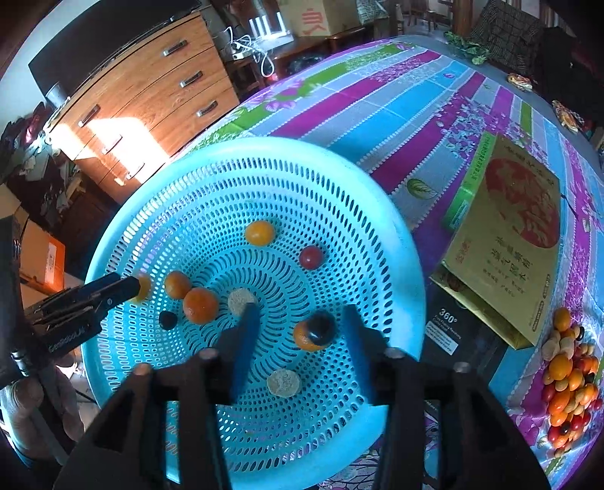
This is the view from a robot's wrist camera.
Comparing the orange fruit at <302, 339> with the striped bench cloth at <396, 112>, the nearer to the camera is the orange fruit.
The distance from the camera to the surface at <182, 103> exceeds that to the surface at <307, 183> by 526 mm.
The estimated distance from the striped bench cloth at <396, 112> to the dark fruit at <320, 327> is 423 mm.
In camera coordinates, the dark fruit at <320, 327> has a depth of 211 mm.
